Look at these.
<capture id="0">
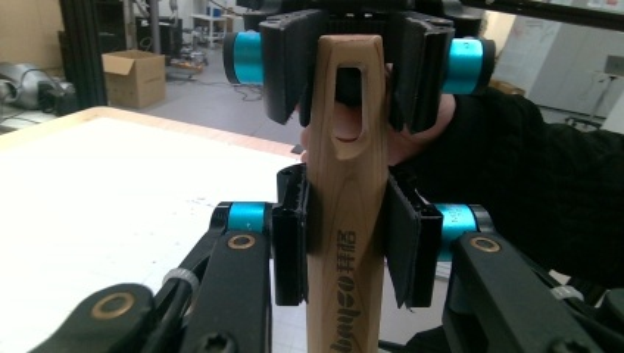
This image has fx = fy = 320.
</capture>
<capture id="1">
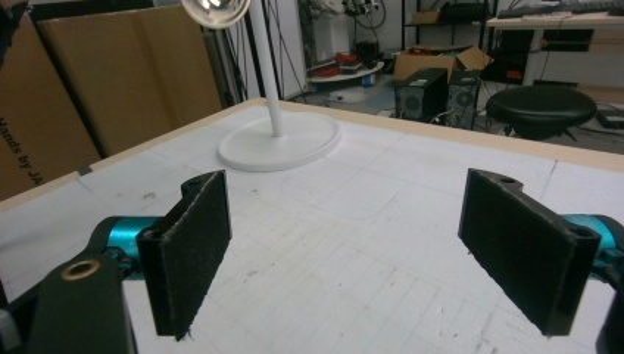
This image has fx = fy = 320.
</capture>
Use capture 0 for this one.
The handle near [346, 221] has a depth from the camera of 0.085 m.
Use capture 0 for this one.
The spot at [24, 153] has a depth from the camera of 0.444 m.
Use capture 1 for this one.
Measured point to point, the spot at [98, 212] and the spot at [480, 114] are 2.050 m apart.
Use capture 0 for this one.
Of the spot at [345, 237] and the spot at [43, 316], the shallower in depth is the spot at [345, 237].
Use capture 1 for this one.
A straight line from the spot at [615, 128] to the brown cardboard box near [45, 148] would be 2.743 m long.
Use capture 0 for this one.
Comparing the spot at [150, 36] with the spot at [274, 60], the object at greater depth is the spot at [150, 36].
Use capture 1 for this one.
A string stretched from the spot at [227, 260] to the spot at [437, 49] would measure 2.888 m.
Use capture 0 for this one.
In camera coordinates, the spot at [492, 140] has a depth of 0.225 m.
